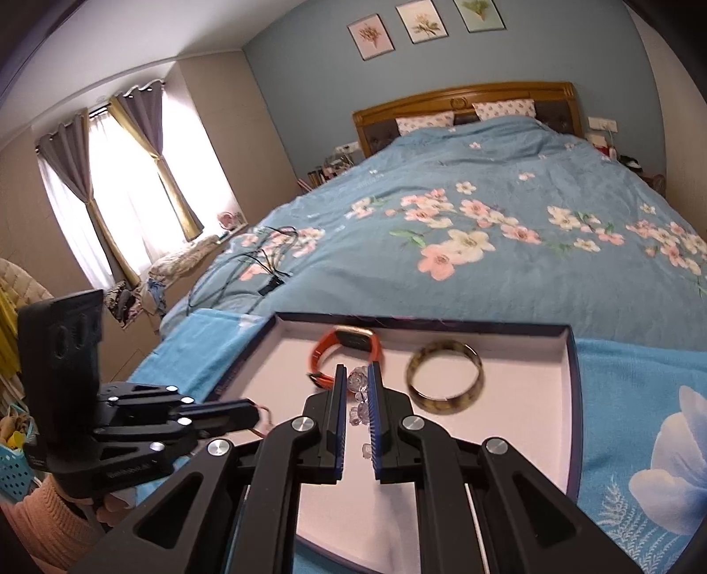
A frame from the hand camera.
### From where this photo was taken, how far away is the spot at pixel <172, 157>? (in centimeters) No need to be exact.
181 centimeters.

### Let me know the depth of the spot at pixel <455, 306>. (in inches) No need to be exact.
15 inches.

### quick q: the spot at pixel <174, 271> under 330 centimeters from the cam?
Yes.

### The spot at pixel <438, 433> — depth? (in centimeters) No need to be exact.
7 centimeters.

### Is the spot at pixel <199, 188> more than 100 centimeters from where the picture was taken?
Yes.

